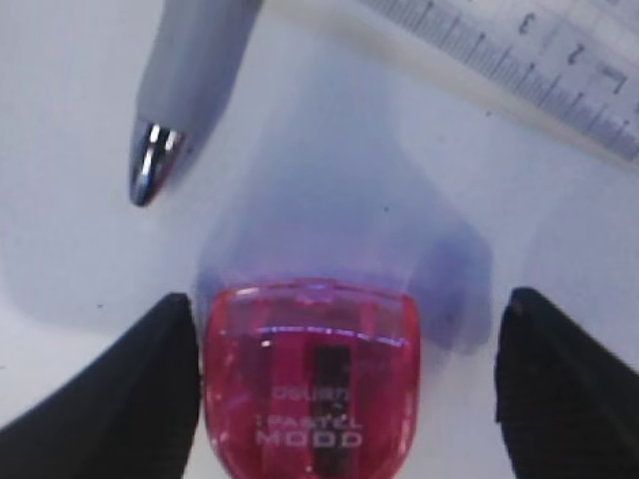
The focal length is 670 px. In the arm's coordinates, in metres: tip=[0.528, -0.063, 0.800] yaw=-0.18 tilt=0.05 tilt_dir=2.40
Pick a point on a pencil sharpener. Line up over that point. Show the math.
Pencil sharpener: pixel (312, 359)
Where the gripper would land: (343, 310)
Gap right in the picture ≈ -0.005 m
Gap up in the picture ≈ -0.002 m
Picture right, in the arm's axes = (cos(yaw), sin(yaw)) = (cos(-0.18), sin(-0.18)) = (0.984, -0.179)
Picture up, in the arm's axes = (-sin(yaw), cos(yaw)) = (0.179, 0.984)
Move = gap right × picture right + gap up × picture up = -0.005 × (0.984, -0.179) + (-0.002) × (0.179, 0.984) = (-0.005, -0.001) m
Goal = tip + move = (0.528, -0.063) + (-0.005, -0.001) = (0.523, -0.064) m
Distance to move = √((-0.005)² + (-0.001)²) = 0.005 m
Lined up before the move (within 0.02 m)? 0.005 < 0.02, so yes
